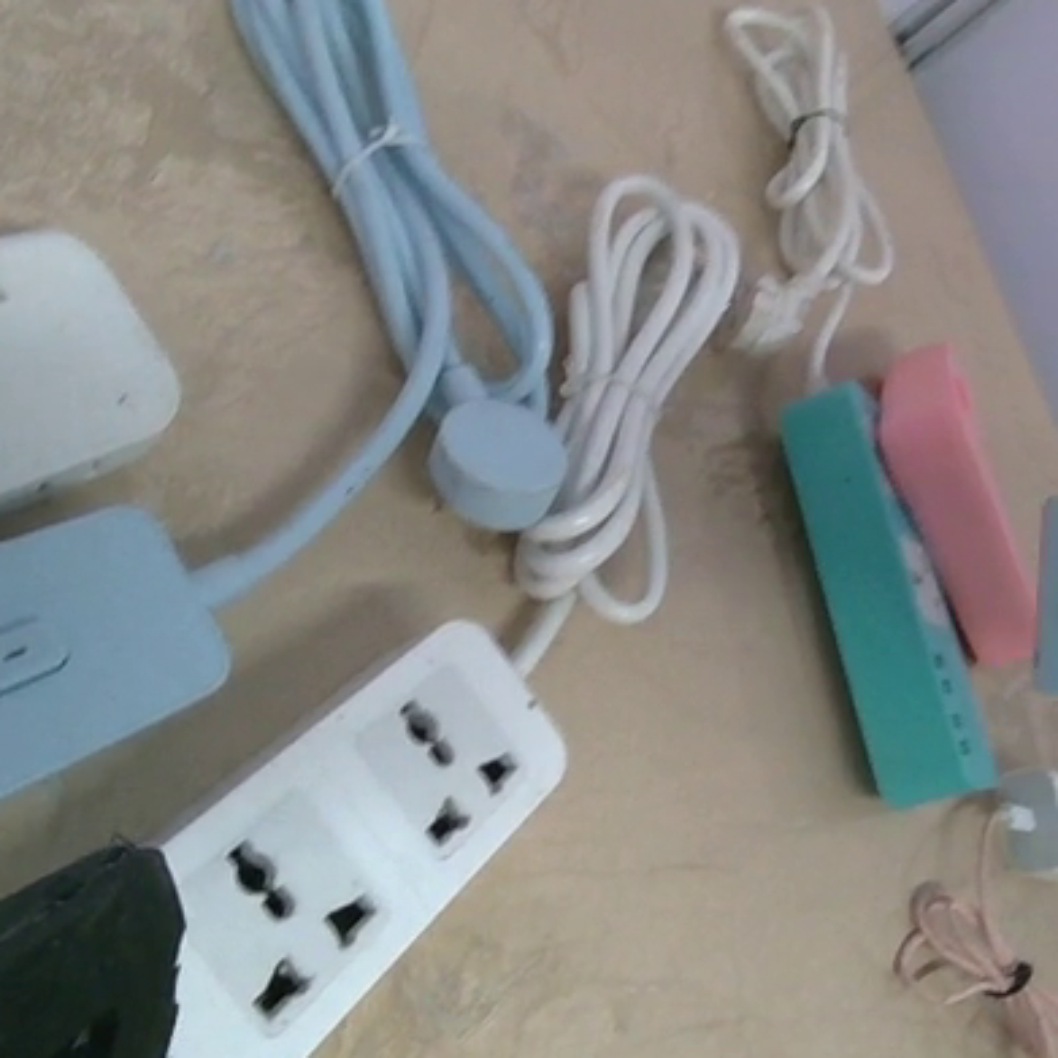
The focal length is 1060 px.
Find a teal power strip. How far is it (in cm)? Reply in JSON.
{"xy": [907, 683], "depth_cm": 37.3}
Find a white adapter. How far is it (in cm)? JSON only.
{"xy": [25, 372], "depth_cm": 22.5}
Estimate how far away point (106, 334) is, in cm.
24.0
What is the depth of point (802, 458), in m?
0.406
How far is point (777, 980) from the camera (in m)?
0.324
